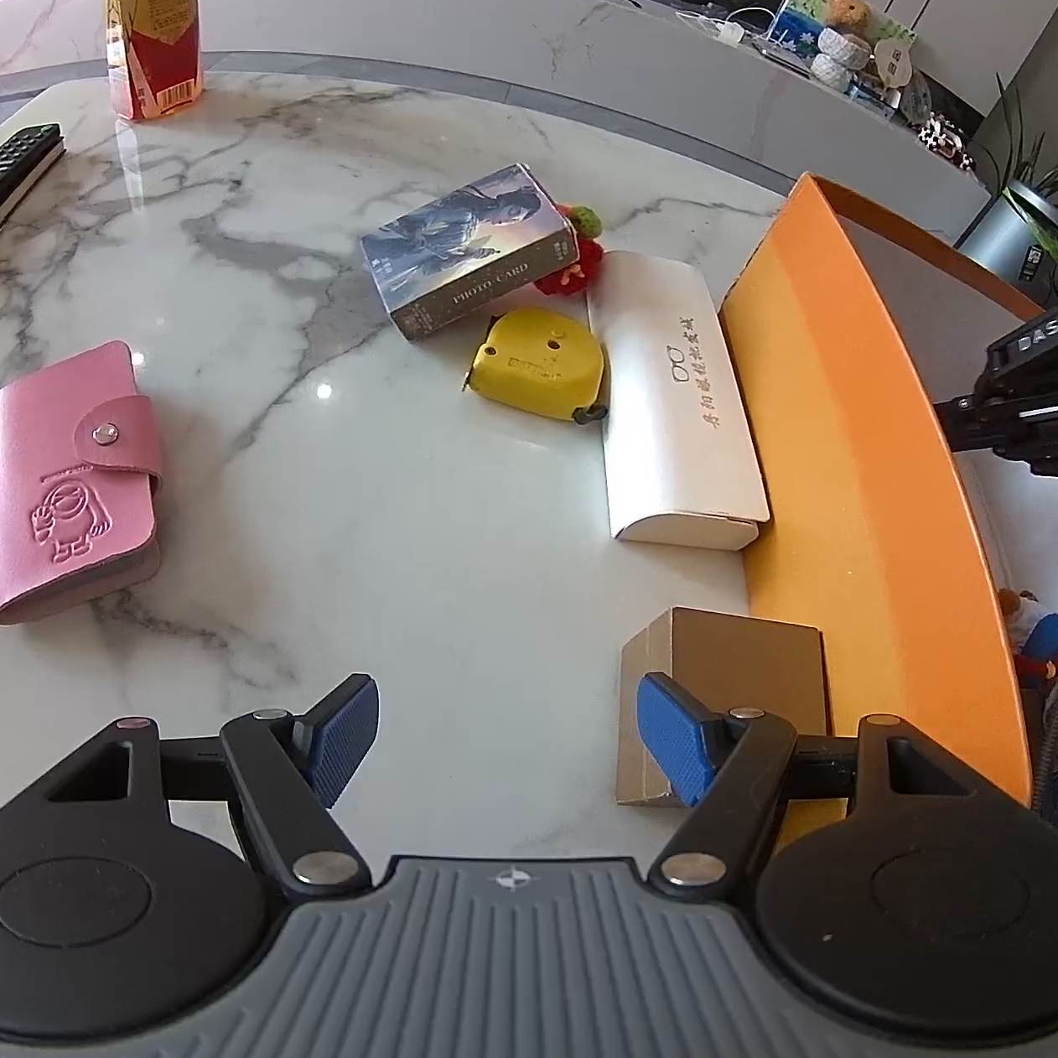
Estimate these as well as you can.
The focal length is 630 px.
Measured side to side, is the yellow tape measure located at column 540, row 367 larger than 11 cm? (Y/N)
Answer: N
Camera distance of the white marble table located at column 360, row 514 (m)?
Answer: about 0.226 m
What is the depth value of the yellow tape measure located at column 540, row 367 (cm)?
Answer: about 25.1 cm
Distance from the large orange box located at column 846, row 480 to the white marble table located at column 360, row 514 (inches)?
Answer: about 6.9 in
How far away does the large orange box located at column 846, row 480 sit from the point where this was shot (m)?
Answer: about 0.195 m
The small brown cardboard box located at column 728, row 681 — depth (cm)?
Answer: about 17.9 cm
